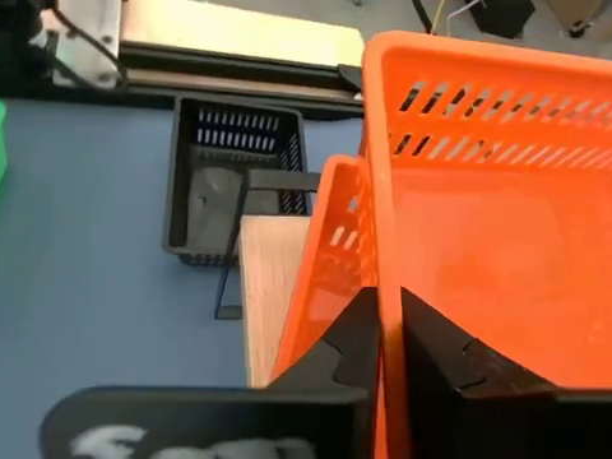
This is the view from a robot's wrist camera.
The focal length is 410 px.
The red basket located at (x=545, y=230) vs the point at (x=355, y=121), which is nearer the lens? red basket located at (x=545, y=230)
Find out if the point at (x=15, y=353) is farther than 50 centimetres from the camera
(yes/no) no
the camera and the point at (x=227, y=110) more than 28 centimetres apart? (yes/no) yes
